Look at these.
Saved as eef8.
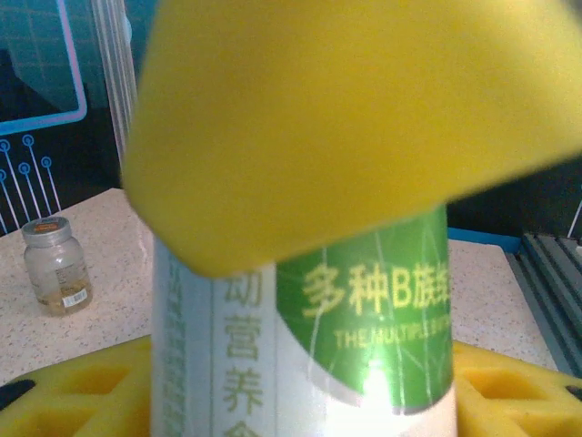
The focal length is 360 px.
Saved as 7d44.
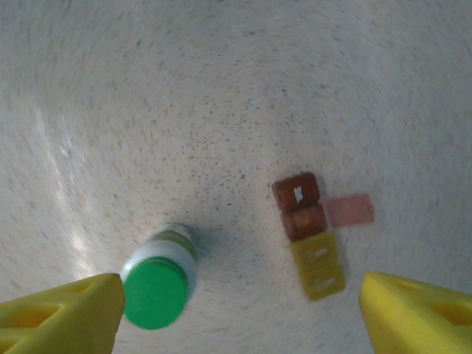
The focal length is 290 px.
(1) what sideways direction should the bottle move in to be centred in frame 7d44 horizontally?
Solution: Right
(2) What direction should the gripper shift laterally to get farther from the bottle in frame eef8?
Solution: Right
